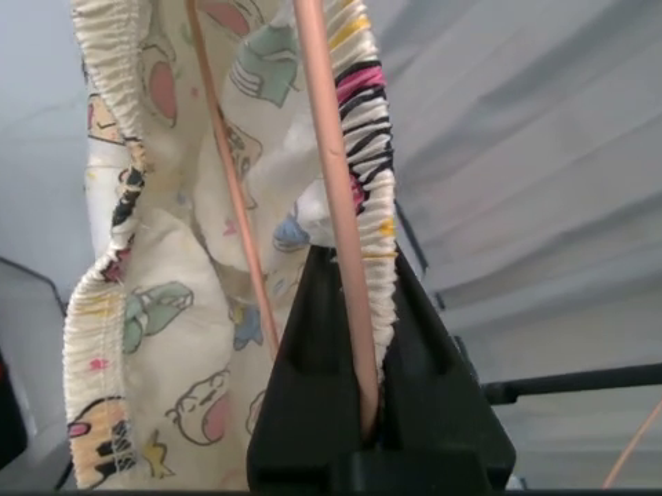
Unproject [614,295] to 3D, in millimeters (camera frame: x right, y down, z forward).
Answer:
(698, 117, 1135)

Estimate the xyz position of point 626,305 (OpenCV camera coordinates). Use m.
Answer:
(0.721, 0.140, 1.123)

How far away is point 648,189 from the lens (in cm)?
102.2

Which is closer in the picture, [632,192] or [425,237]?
[632,192]

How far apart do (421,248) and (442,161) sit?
32.4 centimetres

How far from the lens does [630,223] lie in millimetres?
1068

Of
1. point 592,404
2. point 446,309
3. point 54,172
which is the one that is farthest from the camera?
point 446,309

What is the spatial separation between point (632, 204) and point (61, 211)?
52.08 inches

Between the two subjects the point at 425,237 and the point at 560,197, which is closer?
the point at 560,197

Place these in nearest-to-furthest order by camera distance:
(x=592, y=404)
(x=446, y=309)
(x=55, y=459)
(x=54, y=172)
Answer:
(x=55, y=459), (x=54, y=172), (x=592, y=404), (x=446, y=309)

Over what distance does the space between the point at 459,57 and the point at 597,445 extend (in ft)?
3.825

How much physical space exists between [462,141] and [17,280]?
1.192 meters

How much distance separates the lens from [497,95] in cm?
124.9

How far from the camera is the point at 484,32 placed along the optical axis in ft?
4.032

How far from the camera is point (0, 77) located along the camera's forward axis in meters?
1.054

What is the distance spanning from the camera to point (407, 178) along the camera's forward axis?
5.176 feet

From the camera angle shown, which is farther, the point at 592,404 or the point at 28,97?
the point at 592,404

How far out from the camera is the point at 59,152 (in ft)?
3.494

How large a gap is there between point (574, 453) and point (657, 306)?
1.747 feet

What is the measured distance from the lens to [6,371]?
67.8 cm

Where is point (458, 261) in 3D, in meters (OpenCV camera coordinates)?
(0.416, 0.042, 1.503)

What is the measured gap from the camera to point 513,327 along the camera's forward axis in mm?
1388

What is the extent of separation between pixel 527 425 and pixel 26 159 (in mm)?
1612
